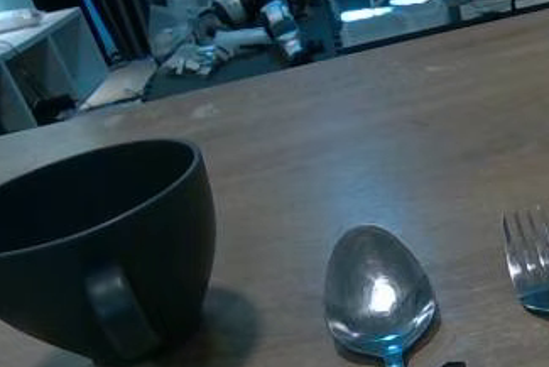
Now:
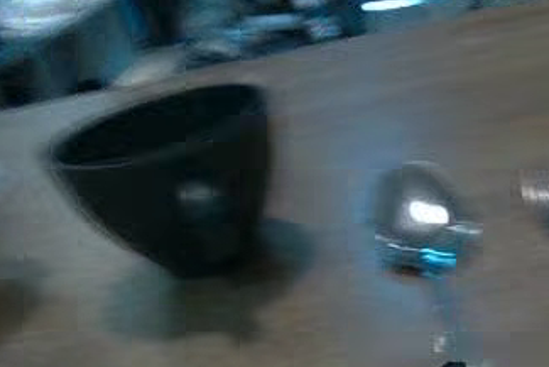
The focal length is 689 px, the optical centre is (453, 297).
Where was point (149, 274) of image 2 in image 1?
[70, 360]
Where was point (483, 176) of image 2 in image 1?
[448, 234]
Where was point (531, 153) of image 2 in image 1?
[501, 203]
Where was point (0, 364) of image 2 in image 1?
out of view
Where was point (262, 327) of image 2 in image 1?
out of view
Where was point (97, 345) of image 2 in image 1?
out of view
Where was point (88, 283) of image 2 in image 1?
out of view
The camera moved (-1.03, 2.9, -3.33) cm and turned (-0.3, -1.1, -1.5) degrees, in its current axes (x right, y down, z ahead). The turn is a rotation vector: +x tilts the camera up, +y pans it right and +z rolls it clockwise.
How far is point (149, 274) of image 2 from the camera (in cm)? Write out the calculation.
Same point in image 1: (70, 360)
Lens distortion: small
Corrected for the turn = (70, 360) rotated by (0.3, 1.1, 1.5) degrees = (86, 346)
Disparity in y = 346 − 274 = 72 px
Pixels from centre = 346 − 297 = 49 px
Depth = (focal length × move down − pixels from centre × move ahead) ÷ disparity = (689 × 2.9 − 49 × (-3.33)) ÷ 72 = (1998.1 − (-163.17)) ÷ 72 = 2161.27 ÷ 72 = 30.0 cm
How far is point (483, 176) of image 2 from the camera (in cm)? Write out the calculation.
Same point in image 1: (448, 234)
Lens distortion: small
Corrected for the turn = (448, 234) rotated by (0.3, 1.1, 1.5) degrees = (463, 230)
Disparity in y = 230 − 176 = 54 px
Pixels from centre = 230 − 297 = -67 px
Depth = (focal length × move down − pixels from centre × move ahead) ÷ disparity = (689 × 2.9 − (-67) × (-3.33)) ÷ 54 = (1998.1 − 223.11) ÷ 54 = 1774.99 ÷ 54 = 32.9 cm
